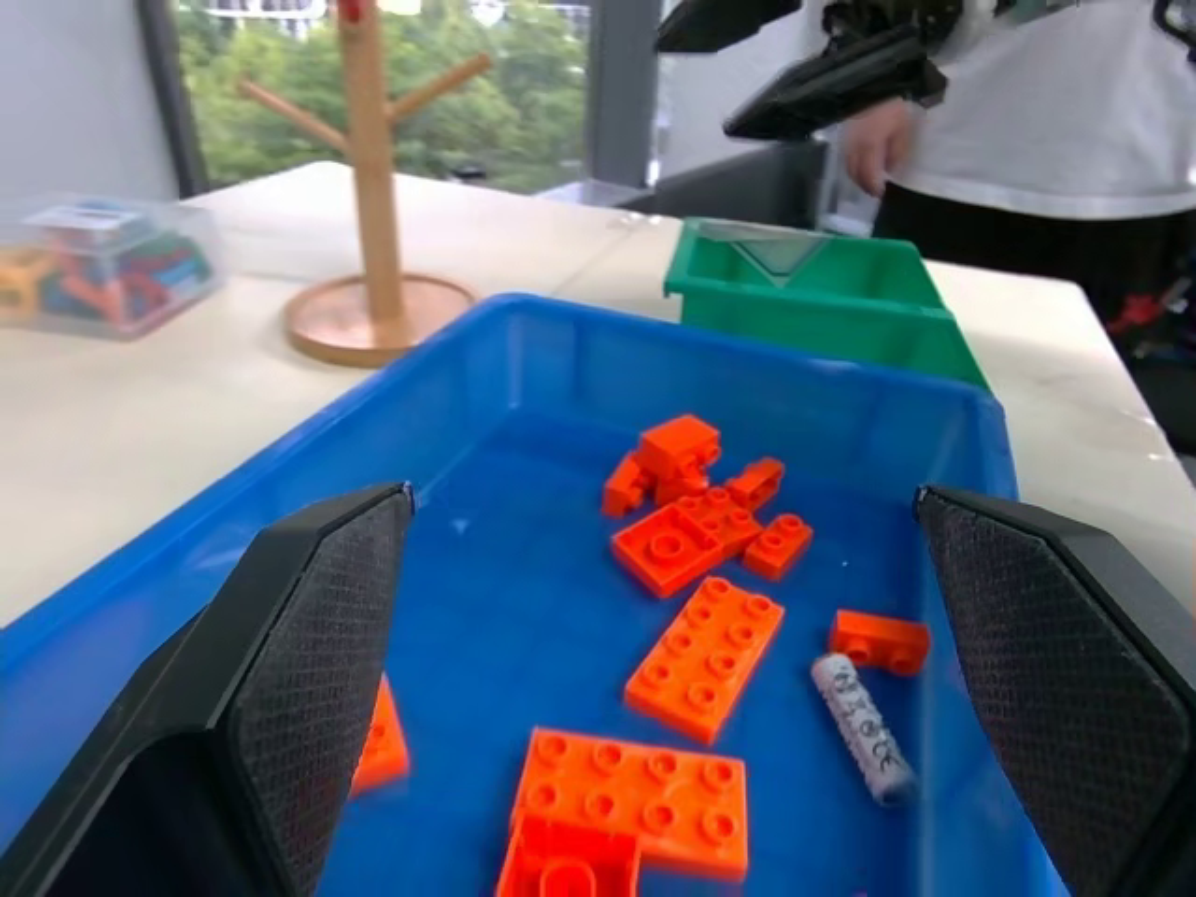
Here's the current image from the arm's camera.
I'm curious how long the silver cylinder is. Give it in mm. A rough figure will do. Approximately 47 mm.
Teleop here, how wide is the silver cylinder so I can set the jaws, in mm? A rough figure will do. Approximately 14 mm.
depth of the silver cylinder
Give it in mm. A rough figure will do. Approximately 217 mm.
